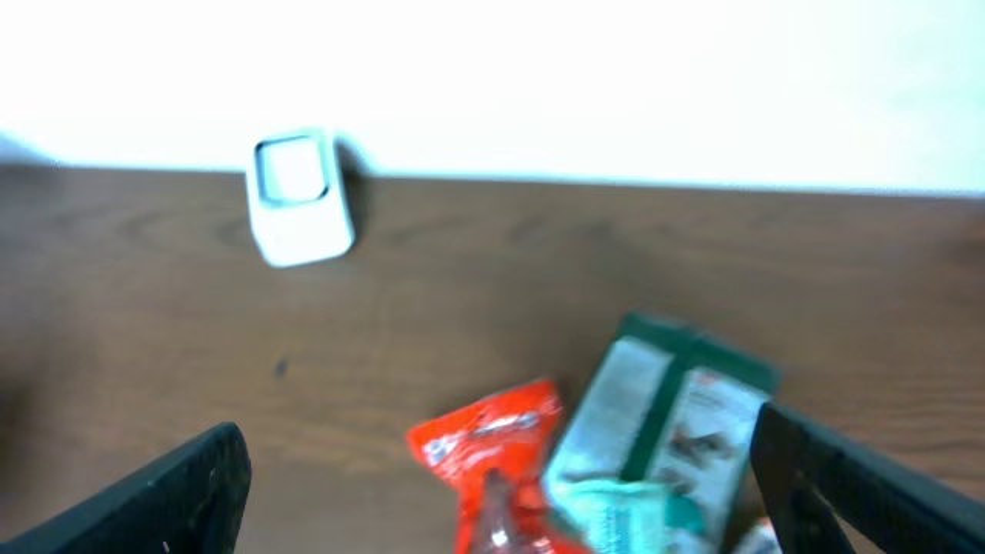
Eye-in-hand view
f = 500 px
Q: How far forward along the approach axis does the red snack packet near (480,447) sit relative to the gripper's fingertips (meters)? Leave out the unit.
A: 0.203
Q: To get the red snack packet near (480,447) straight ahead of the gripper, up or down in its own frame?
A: down
